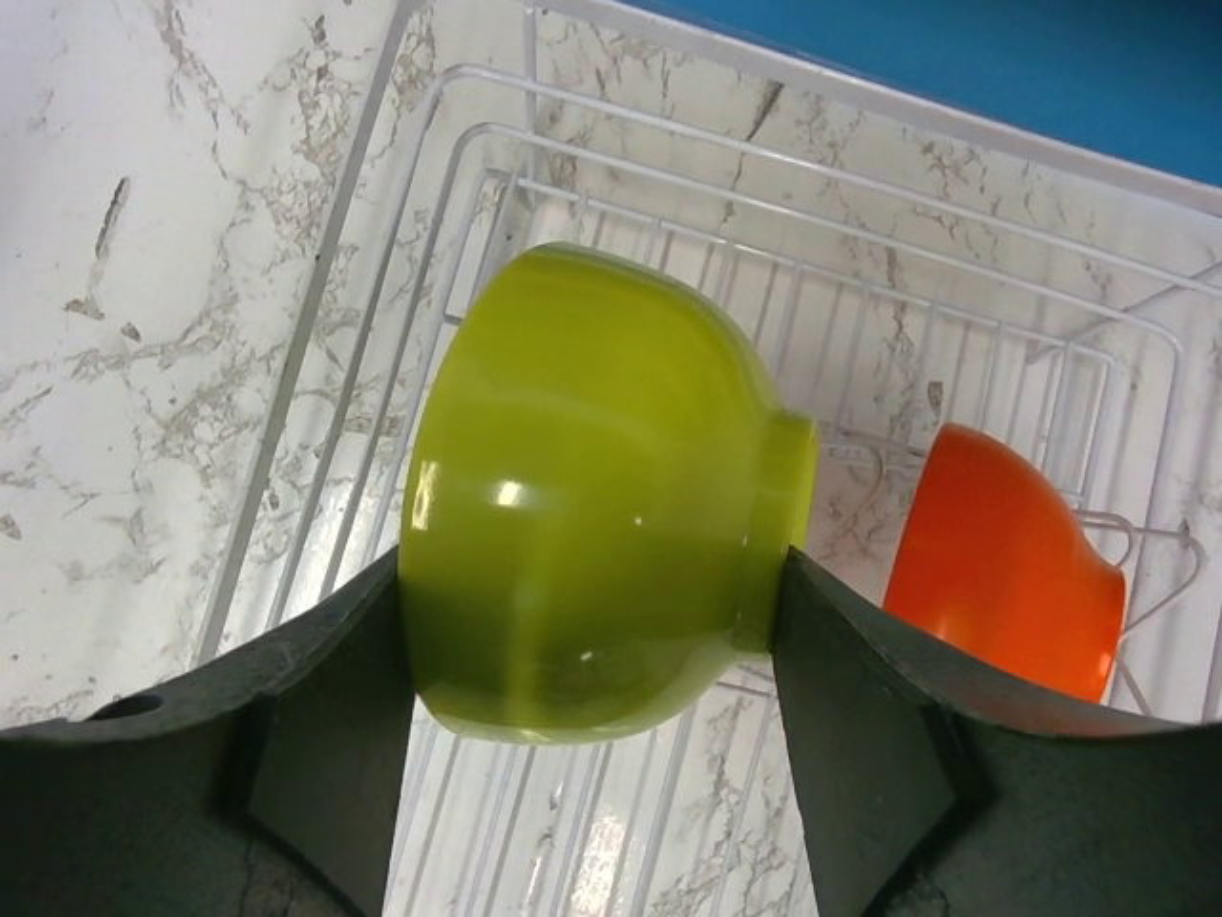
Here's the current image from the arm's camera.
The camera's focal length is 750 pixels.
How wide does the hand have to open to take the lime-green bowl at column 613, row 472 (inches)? 2.6 inches.
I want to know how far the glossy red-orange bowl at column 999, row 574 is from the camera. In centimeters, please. 19.6 centimeters.
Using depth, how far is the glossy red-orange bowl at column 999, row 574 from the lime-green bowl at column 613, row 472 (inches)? 5.1 inches.
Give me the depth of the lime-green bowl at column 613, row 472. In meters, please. 0.121 meters.
